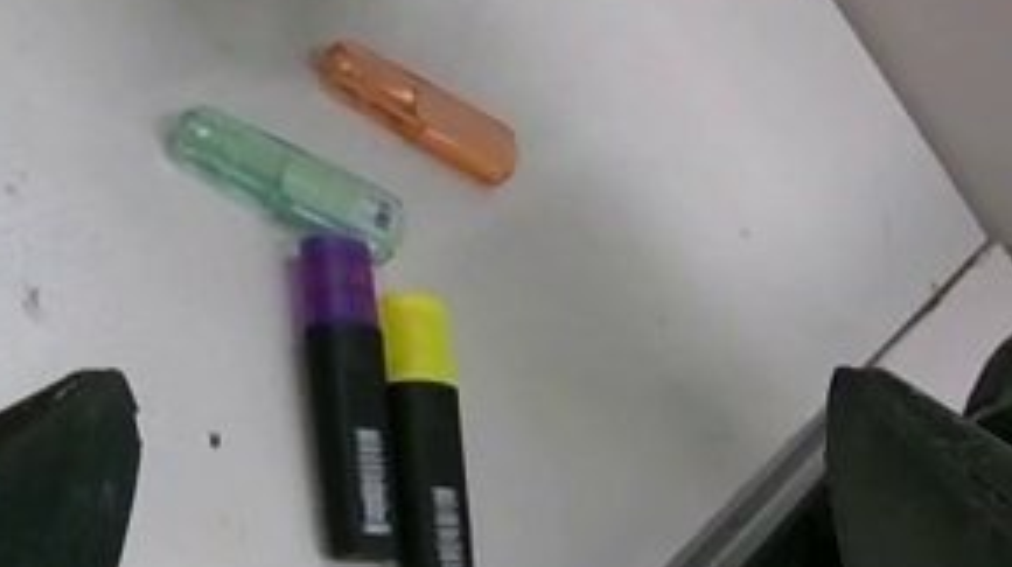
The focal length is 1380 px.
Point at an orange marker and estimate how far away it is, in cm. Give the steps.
Location: (432, 120)
Endpoints: (324, 57), (513, 165)
Apparent size = sqrt((513 - 324)^2 + (165 - 57)^2) = 218 px
True size ≈ 8.3 cm
Distance = focal length * true size / apparent size = 1380 * 8.3 / 218 = 52.5 cm
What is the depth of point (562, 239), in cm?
54.7
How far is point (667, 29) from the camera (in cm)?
67.0
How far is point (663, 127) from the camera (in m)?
0.63
